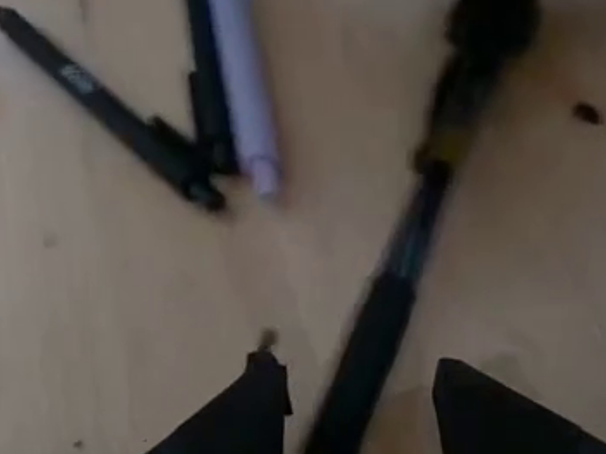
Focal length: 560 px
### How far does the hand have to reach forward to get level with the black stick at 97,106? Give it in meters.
0.089 meters

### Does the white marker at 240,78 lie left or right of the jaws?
left

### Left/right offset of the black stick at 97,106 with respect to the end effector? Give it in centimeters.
8.0 centimeters left

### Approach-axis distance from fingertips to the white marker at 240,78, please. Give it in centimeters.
7.7 centimeters

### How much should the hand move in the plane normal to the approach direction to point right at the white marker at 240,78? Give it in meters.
0.032 meters left; 0.057 meters up

